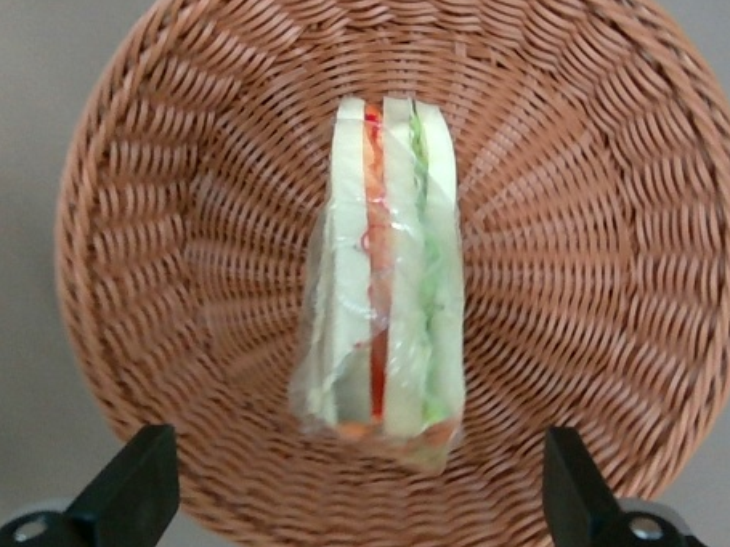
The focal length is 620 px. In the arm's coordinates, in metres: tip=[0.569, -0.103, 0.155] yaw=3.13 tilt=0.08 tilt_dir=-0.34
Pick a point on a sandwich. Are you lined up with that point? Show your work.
Sandwich: pixel (384, 294)
Going straight down, the gripper lands at: (379, 389)
Error right in the image ≈ 0.001 m
Error up in the image ≈ 0.027 m
Image right, in the arm's axes = (cos(yaw), sin(yaw)) = (cos(3.13), sin(3.13)) = (-1.000, 0.012)
Image up, in the arm's axes = (-sin(yaw), cos(yaw)) = (-0.012, -1.000)
Move = error right × image right + error up × image up = 0.001 × (-1.000, 0.012) + 0.027 × (-0.012, -1.000) = (-0.001, -0.027) m
New position = tip + move = (0.569, -0.103) + (-0.001, -0.027) = (0.568, -0.130) m
Distance to move = √((-0.001)² + (-0.027)²) = 0.027 m
Lined up (within 0.02 m)? 0.027 ≥ 0.02, so no
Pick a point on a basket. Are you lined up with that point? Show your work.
Basket: pixel (616, 164)
Going straight down, the gripper lands at: (379, 389)
Error right in the image ≈ 0.099 m
Error up in the image ≈ 0.066 m
Image right, in the arm's axes = (cos(yaw), sin(yaw)) = (cos(3.13), sin(3.13)) = (-1.000, 0.012)
Image up, in the arm's axes = (-sin(yaw), cos(yaw)) = (-0.012, -1.000)
Move = error right × image right + error up × image up = 0.099 × (-1.000, 0.012) + 0.066 × (-0.012, -1.000) = (-0.100, -0.065) m
New position = tip + move = (0.569, -0.103) + (-0.100, -0.065) = (0.469, -0.168) m
Distance to move = √((-0.100)² + (-0.065)²) = 0.119 m
Lined up (within 0.02 m)? 0.119 ≥ 0.02, so no
